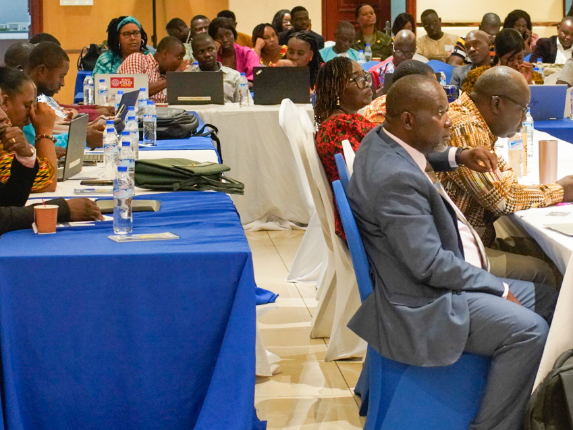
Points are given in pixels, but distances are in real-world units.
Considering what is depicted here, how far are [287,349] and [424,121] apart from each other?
163 cm

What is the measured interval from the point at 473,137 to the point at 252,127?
3.47m

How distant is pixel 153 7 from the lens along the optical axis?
12661 mm

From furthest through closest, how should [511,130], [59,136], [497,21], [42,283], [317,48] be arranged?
[497,21] > [317,48] > [59,136] > [511,130] > [42,283]

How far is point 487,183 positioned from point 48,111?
1458 mm

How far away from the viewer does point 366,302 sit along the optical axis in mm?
3048

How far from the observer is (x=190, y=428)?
3.00 meters

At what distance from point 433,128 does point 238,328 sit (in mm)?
760

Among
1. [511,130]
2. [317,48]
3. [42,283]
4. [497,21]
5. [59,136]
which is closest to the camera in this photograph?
[42,283]

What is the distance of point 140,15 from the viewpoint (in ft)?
42.0

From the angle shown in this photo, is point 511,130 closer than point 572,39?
Yes

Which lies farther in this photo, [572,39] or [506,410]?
[572,39]

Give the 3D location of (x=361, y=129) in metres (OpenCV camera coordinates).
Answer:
(0.28, -0.32, 4.23)

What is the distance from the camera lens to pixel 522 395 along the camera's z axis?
3.01m

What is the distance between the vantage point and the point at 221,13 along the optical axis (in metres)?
10.4

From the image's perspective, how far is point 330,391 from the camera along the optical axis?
394cm

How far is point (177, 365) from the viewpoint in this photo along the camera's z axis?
2950 millimetres

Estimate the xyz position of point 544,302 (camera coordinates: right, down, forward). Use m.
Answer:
(0.76, 0.26, 3.33)

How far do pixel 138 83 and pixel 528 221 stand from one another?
3.17 metres

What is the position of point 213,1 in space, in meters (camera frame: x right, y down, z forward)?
(-0.80, -2.37, 12.78)

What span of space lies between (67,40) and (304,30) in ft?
10.9

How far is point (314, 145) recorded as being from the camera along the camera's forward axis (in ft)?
13.9

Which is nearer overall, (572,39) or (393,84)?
(393,84)
